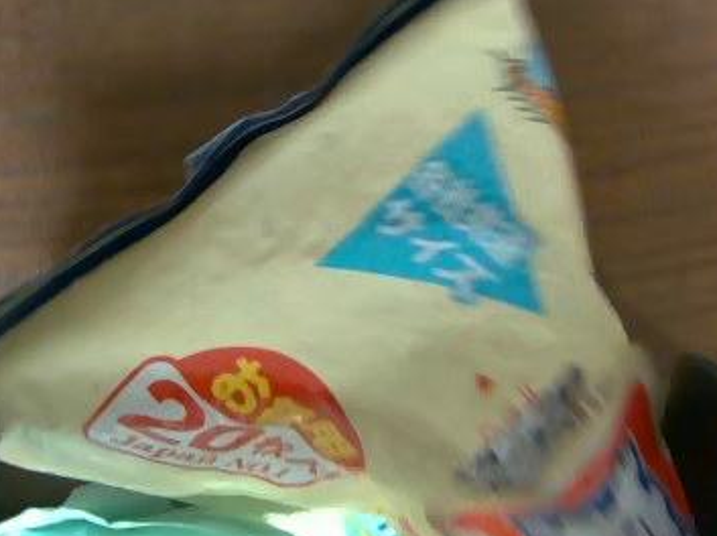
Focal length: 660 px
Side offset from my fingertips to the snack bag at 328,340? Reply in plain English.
0.3 centimeters to the right, more or less.
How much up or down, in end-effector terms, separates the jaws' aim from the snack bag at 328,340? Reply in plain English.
I'd say 1.5 centimeters up.
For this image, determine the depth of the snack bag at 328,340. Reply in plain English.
Roughly 9.1 centimeters from the viewpoint.
